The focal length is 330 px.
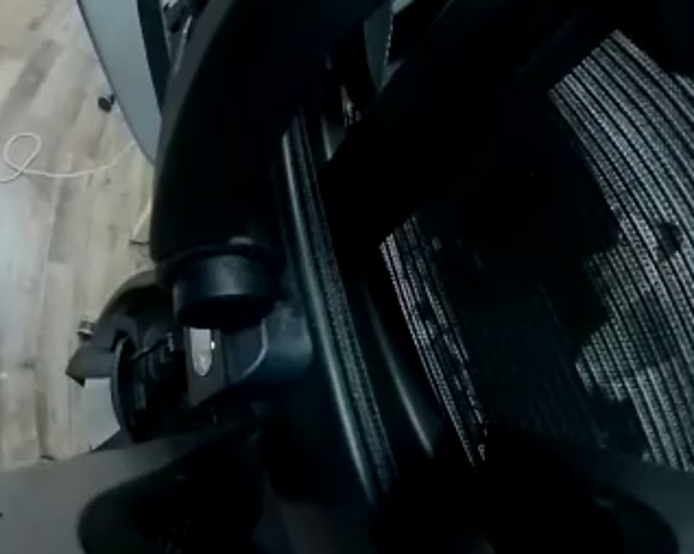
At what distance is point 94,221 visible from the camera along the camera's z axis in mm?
1000

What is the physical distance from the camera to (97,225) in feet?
3.286

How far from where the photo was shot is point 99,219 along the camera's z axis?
3.338ft

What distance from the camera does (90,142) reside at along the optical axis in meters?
1.075

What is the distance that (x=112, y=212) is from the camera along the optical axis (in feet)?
3.489
